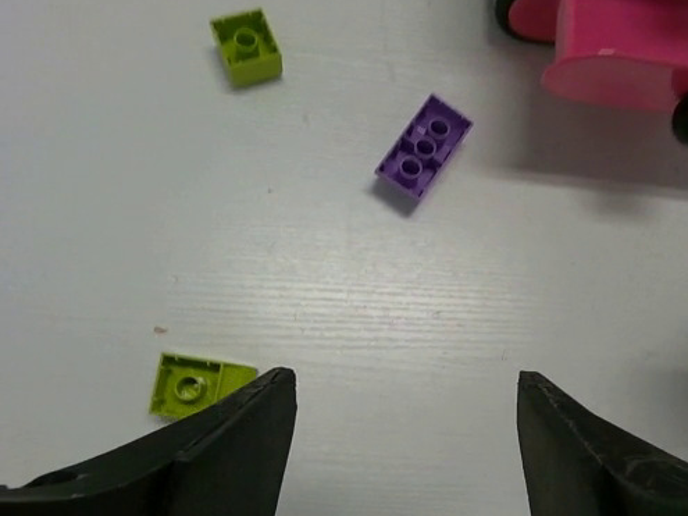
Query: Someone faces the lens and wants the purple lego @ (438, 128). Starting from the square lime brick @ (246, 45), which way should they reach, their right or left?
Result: left
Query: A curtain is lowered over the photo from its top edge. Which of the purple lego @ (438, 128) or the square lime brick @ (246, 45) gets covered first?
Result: the square lime brick
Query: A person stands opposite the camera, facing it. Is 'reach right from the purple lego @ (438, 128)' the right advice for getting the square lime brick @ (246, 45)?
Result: yes
